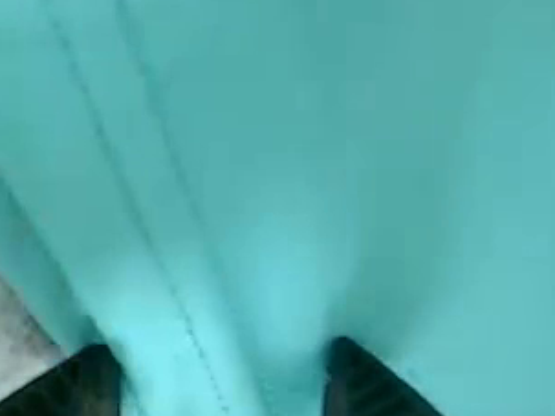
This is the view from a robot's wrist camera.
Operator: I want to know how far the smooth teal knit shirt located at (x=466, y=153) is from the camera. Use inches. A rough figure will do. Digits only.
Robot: 4
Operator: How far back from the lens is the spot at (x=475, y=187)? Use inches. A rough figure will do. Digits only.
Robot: 4
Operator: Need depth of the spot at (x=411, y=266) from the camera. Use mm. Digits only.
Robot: 115
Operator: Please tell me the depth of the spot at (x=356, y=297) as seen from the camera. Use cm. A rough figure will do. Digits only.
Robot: 12
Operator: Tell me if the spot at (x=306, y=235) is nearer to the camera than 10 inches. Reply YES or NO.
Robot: YES.
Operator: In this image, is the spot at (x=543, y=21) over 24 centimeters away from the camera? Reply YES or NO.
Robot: NO.
